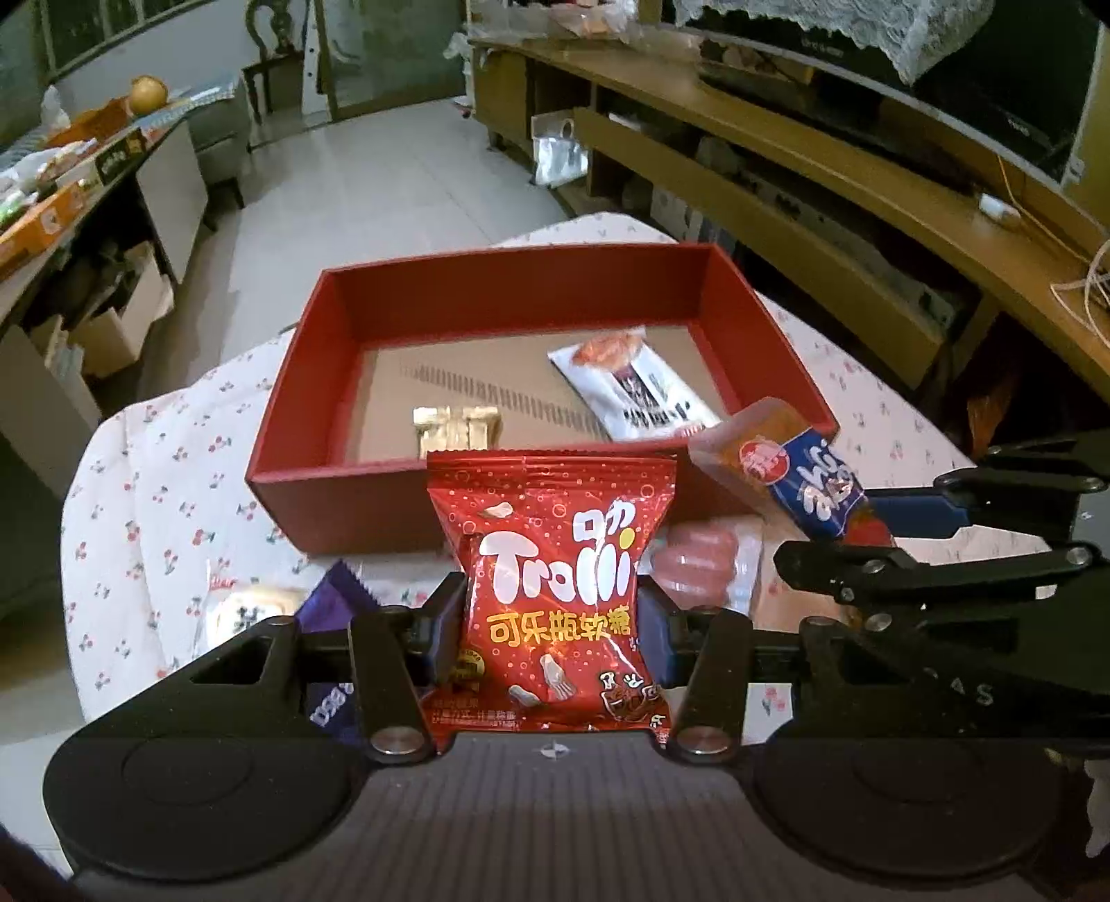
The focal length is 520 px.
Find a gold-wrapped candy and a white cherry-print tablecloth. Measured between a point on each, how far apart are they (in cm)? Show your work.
Gold-wrapped candy: pixel (455, 427), depth ≈ 30.1 cm
White cherry-print tablecloth: pixel (153, 500), depth ≈ 27.7 cm
Difference across the image ≈ 22.0 cm
Depth difference = 30.1 − 27.7 = 2.4 cm
Straight-line distance = √(difference across the image² + depth difference²) = √(22.0² + 2.4²) = 22.1 cm
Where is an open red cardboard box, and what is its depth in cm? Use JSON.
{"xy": [334, 479], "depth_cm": 21.0}
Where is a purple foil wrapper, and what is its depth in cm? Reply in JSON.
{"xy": [334, 597], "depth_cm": 20.2}
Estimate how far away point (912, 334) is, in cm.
35.6
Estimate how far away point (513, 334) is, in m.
0.375
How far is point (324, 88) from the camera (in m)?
1.859
